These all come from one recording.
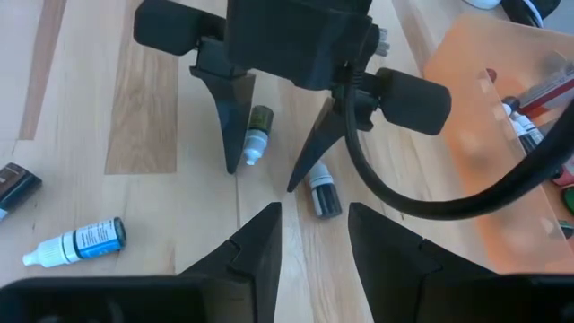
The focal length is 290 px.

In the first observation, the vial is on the left.
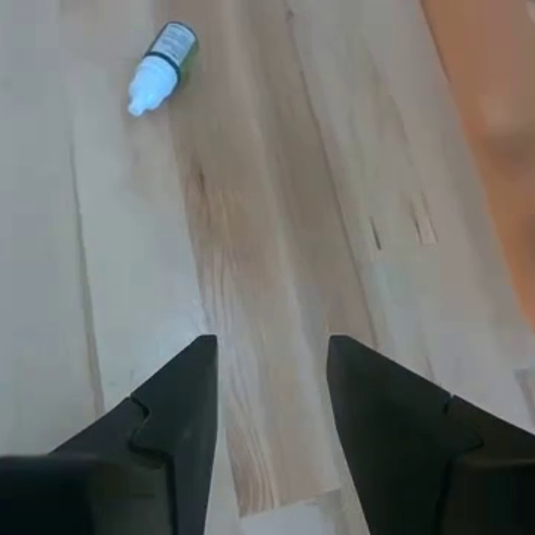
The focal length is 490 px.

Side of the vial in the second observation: left.
